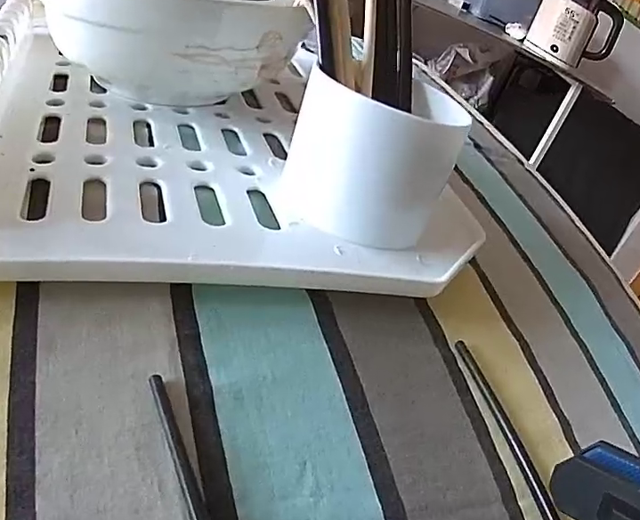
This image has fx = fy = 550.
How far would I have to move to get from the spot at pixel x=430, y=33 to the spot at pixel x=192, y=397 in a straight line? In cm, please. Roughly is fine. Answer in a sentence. A straight line from the spot at pixel x=430, y=33 to the spot at pixel x=192, y=397 would be 163 cm long.
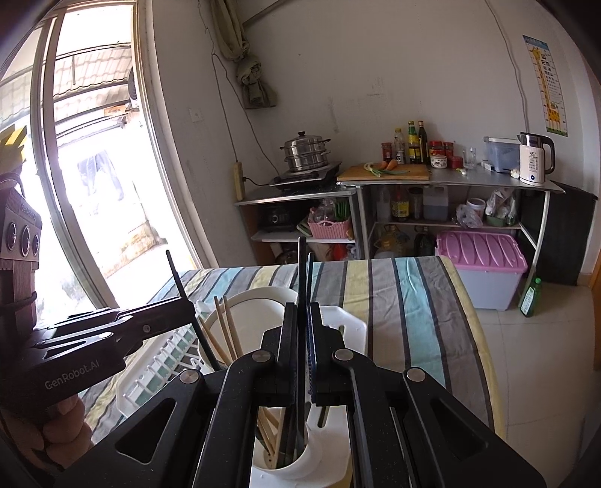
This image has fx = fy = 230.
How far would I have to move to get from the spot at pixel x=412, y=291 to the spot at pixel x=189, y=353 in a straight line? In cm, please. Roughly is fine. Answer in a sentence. A straight line from the spot at pixel x=412, y=291 to the spot at pixel x=189, y=353 would be 40 cm long.
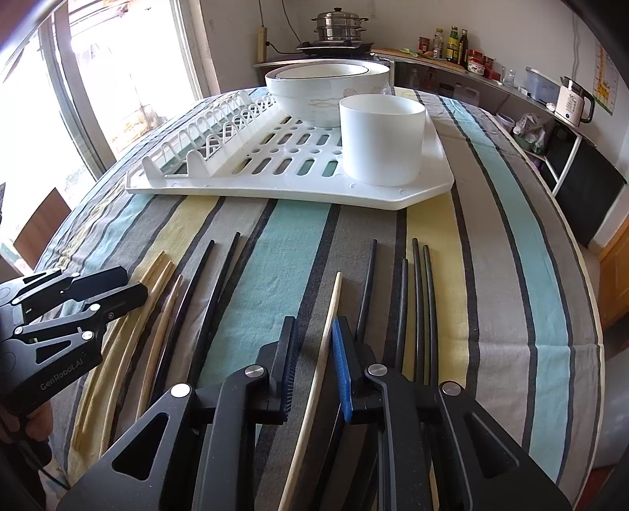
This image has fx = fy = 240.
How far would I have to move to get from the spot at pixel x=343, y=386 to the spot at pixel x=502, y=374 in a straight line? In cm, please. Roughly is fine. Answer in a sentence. A straight line from the spot at pixel x=343, y=386 to the spot at pixel x=502, y=374 would be 10 cm long.
